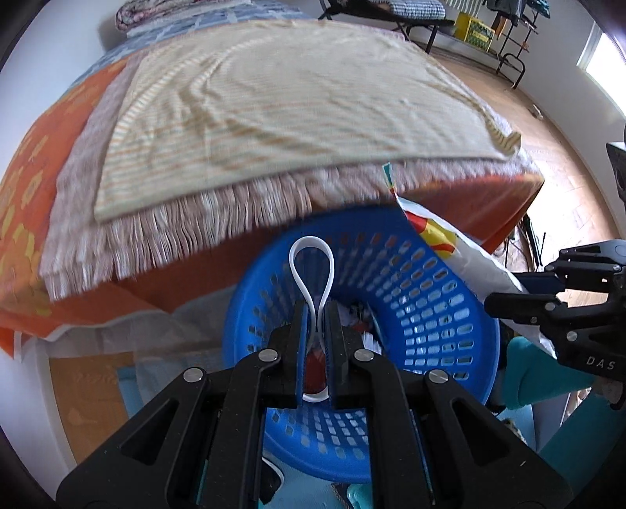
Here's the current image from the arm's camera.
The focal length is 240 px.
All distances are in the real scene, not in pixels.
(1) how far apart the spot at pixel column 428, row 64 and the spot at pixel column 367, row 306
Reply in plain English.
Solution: Approximately 19 inches.
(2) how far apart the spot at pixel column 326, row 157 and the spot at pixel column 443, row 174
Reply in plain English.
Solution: Approximately 4 inches.
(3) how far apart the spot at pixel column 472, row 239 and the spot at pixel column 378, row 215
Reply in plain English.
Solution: Approximately 11 inches.
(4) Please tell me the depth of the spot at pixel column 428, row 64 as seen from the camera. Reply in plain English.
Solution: The spot at pixel column 428, row 64 sits about 13 inches away.
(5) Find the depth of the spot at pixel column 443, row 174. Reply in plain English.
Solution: Approximately 7 inches.
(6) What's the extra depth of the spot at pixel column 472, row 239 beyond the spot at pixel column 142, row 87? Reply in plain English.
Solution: Estimated 7 inches.
